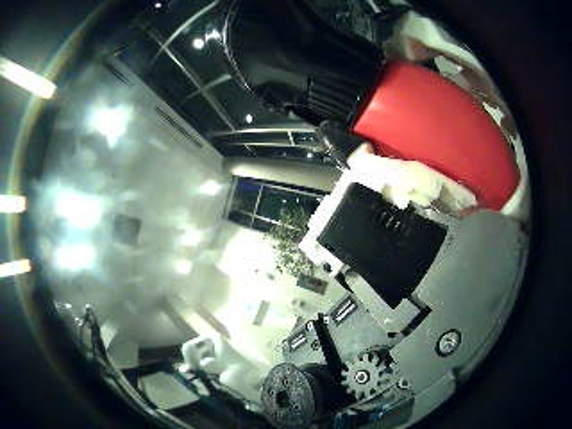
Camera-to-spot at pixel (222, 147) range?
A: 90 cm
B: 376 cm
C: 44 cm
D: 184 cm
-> B
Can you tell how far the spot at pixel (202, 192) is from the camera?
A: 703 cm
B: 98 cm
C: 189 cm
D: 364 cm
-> D
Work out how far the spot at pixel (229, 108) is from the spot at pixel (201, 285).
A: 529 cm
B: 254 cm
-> A
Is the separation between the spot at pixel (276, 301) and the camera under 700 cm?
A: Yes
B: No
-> A
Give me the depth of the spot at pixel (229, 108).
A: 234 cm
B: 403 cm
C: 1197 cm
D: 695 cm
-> A
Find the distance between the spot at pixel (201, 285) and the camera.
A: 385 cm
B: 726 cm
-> A
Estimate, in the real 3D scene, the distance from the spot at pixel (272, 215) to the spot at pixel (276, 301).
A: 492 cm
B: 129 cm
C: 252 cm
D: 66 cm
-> C
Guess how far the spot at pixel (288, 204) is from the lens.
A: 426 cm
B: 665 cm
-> A
